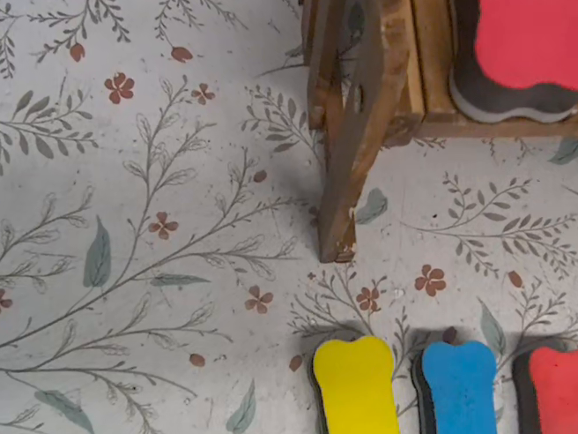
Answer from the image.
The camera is 30.0 centimetres above the table.
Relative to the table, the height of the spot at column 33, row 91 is 0.0 centimetres.
